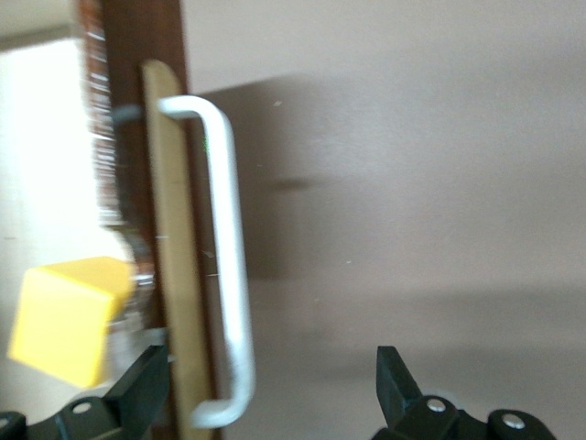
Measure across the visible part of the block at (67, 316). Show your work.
Actual size: about 6.1 cm
Edges: (48, 374), (87, 258)
Size in pixels = sqrt((87 - 48)^2 + (374 - 258)^2) = 122 px
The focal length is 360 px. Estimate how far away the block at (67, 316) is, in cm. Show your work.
Distance = focal length * actual size / size in pixels = 360 * 6.1 / 122 = 18.0 cm
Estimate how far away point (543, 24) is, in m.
0.259
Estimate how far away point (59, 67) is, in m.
0.221
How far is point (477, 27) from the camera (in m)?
0.270
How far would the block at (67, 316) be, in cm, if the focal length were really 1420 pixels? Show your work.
Distance = focal length * actual size / size in pixels = 1420 * 6.1 / 122 = 71.0 cm
